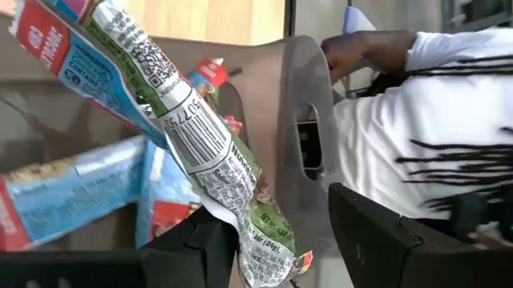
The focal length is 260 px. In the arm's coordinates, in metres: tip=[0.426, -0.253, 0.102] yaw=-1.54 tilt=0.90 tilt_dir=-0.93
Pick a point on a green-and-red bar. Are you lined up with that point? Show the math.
Green-and-red bar: pixel (210, 152)
Spot straight below the gripper: (173, 186)
Offset right in the image ≈ -0.048 m, after correcting for the viewing angle (in raw pixels, the point is right of the landing spot)
Offset up in the image ≈ 0.012 m
Image right, in the arm's axes = (cos(yaw), sin(yaw)) = (cos(-1.54), sin(-1.54)) = (0.031, -1.000)
Image up, in the arm's axes = (-sin(yaw), cos(yaw)) = (1.000, 0.031)
Move = offset right × image right + offset up × image up = -0.048 × (0.031, -1.000) + 0.012 × (1.000, 0.031) = (0.011, 0.048) m
New position = tip + move = (0.426, -0.253) + (0.011, 0.048) = (0.437, -0.205) m
Distance to move = √(0.011² + 0.048²) = 0.049 m
Lined up (within 0.02 m)? 0.049 ≥ 0.02, so no
